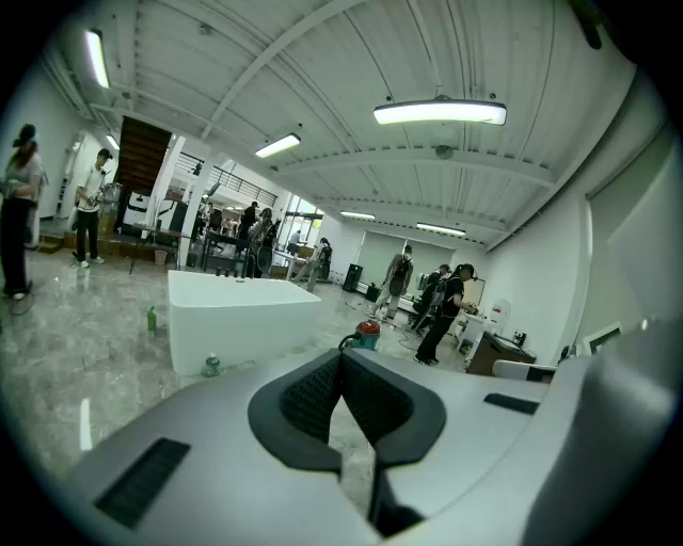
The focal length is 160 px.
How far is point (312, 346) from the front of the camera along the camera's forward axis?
1.919 m

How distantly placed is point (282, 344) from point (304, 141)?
10.752 ft

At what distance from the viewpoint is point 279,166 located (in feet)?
11.778

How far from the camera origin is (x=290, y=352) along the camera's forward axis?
1.661 metres

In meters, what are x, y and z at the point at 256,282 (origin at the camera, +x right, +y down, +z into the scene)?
(-1.003, 0.136, 1.793)

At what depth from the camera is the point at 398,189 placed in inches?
130.97

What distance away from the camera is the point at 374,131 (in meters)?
1.863

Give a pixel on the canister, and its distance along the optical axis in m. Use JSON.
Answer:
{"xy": [366, 334], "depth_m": 1.924}

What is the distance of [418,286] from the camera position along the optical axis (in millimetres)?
3334

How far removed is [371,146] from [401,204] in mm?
2138

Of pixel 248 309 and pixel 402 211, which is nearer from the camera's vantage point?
pixel 248 309

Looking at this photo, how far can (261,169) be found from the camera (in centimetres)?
349.1

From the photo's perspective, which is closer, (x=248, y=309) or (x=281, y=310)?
(x=248, y=309)

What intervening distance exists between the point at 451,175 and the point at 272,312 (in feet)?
10.752

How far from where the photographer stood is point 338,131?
203.4cm

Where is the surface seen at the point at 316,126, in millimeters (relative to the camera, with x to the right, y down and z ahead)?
(-382, -2259, 2007)

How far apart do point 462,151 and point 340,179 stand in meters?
2.684

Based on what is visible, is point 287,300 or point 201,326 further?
point 287,300
